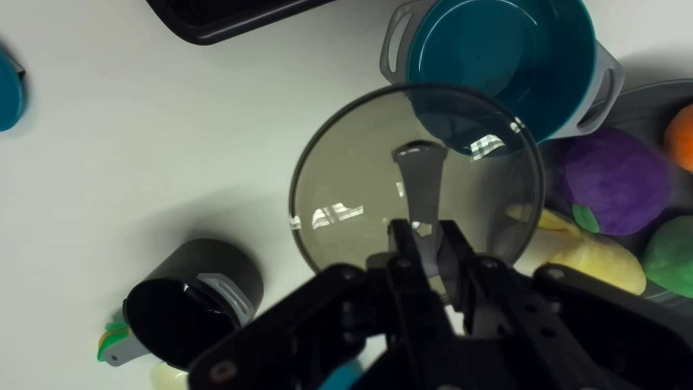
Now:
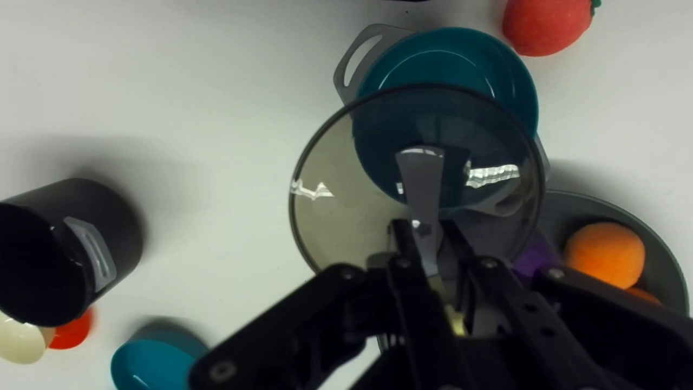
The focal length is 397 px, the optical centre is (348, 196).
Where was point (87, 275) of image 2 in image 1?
[232, 316]
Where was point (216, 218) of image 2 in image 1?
hidden
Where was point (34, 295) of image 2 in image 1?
[194, 347]
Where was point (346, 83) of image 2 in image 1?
[393, 69]
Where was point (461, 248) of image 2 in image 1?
on the gripper
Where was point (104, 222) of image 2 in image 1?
[227, 268]
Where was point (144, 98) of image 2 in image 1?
[219, 153]
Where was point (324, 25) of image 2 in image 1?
[348, 24]
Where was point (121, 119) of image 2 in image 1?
[206, 178]
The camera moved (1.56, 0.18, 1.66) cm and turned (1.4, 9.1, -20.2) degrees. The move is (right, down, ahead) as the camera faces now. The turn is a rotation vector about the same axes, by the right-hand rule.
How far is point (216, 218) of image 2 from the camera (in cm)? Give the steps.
In image 1: hidden, so can't triangulate
Estimated depth: about 38.5 cm
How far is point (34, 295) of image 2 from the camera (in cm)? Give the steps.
In image 1: (194, 347)
Lens distortion: small
Without the rotation = (194, 347) rotated by (-1.4, -9.1, 20.2) degrees = (65, 292)
Disparity in x = 65 - 34 = 31 px
Pixels from centre = 65 - 348 = -283 px
Depth = (focal length * move right - pixels from centre * move ahead) / disparity = (397 * 1.56 - (-283) * 1.66) / 31 = (619.32 - (-469.78)) / 31 = 1089.1 / 31 = 35.1 cm
